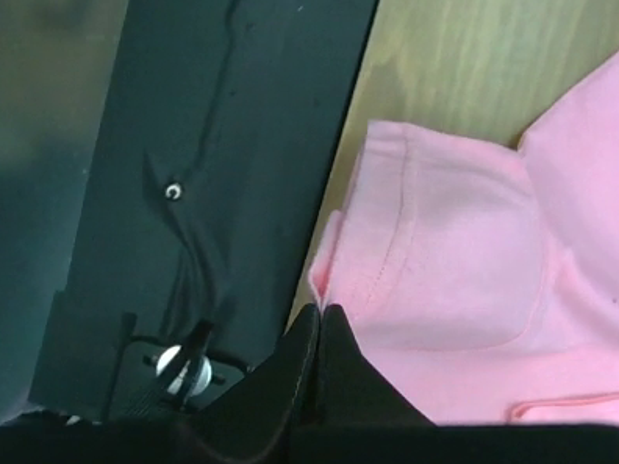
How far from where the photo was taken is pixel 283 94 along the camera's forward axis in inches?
12.66

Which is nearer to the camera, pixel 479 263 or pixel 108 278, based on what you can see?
pixel 479 263

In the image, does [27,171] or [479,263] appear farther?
[27,171]

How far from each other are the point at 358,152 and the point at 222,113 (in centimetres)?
7.5

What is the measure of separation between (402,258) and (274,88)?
112 millimetres

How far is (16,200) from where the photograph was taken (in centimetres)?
33.4

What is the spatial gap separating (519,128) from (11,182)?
0.878ft

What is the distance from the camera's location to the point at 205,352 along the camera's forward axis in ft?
1.13

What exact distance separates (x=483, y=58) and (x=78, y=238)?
0.23m

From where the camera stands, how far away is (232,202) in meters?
0.33

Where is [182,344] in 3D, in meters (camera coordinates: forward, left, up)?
(0.344, 0.070, -0.062)

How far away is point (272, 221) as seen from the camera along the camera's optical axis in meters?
0.33

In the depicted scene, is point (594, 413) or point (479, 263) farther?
point (594, 413)

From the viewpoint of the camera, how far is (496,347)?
1.035 feet

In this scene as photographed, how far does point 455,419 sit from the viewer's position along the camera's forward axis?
334 millimetres

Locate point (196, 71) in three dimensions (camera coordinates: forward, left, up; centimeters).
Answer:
(32.1, 5.8, 8.2)

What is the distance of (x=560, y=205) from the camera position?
313 millimetres

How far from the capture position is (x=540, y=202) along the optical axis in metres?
0.31

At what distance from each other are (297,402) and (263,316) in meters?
0.25

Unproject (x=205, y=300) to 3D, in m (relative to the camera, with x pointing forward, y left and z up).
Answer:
(0.337, 0.056, -0.037)

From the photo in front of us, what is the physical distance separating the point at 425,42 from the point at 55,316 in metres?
0.24
